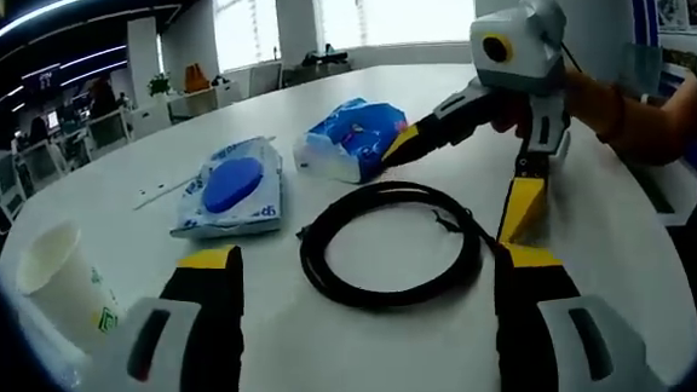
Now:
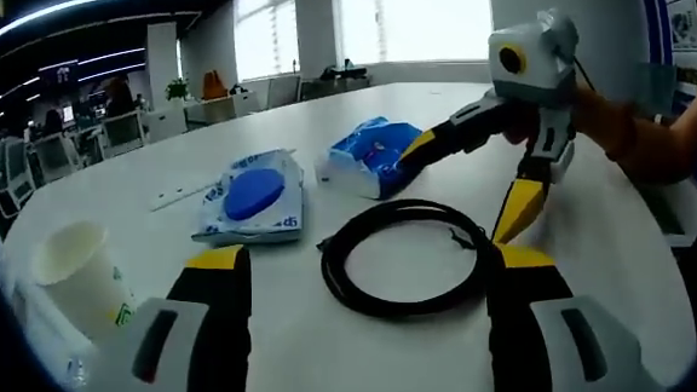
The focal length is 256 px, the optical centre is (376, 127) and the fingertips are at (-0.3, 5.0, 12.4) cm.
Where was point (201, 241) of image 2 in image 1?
[182, 237]
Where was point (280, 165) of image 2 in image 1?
[258, 153]
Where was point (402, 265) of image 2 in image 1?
[384, 251]
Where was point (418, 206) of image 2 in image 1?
[399, 188]
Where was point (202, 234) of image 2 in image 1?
[181, 229]
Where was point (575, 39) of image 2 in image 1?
[563, 24]
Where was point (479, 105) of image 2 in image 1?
[464, 96]
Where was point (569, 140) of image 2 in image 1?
[565, 130]
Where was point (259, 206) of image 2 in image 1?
[237, 196]
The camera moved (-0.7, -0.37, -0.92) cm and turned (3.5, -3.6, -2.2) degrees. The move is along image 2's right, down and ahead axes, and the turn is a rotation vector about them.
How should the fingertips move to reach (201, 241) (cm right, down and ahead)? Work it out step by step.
In image 1: (182, 237)
Lens distortion: too large to triangulate
Depth ≈ 17.4 cm
Right of the camera ≈ -15.9 cm
Down from the camera ≈ 10.3 cm
From the fingertips = (right, down, depth) − fingertips = (-15.9, 10.3, 17.4) − (-0.3, 5.0, 12.4) = (-15.6, 5.3, 5.0) cm
Would closing now pinch that exact spot? no
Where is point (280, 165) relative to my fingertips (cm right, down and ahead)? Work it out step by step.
In image 1: (258, 153)
Lens distortion: small
Corrected for the turn = (258, 153) rotated by (-3.5, 3.6, 2.2) degrees = (275, 164)
Disparity in x = 275 − 280 = -5 px, too small to triangulate
Depth ≈ 33.5 cm
Right of the camera ≈ -13.5 cm
Down from the camera ≈ 5.2 cm
From the fingertips = (right, down, depth) − fingertips = (-13.5, 5.2, 33.5) − (-0.3, 5.0, 12.4) = (-13.2, 0.2, 21.1) cm
Would closing now pinch that exact spot? no
